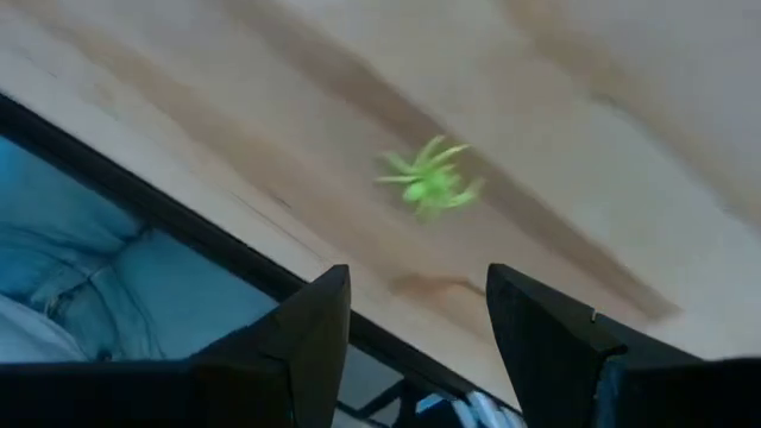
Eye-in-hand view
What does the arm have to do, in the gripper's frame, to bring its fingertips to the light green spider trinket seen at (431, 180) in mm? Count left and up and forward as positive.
[-4, 19, 38]
